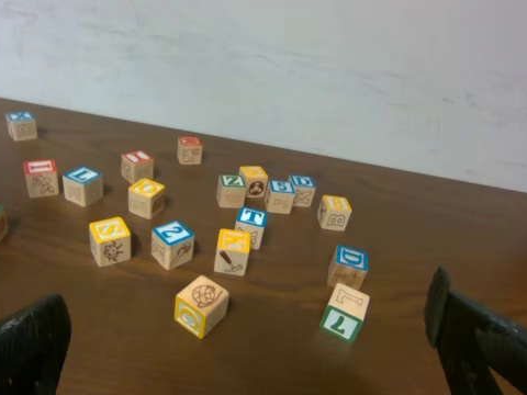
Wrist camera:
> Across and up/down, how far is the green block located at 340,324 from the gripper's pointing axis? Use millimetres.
Right by 77 millimeters; down by 147 millimeters.
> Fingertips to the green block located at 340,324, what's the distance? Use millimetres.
About 225 millimeters.
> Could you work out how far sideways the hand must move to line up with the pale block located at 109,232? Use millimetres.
Left by 124 millimeters.
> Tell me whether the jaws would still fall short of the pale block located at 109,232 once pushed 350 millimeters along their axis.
No.
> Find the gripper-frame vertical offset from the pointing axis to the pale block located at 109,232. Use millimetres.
Down by 90 millimeters.
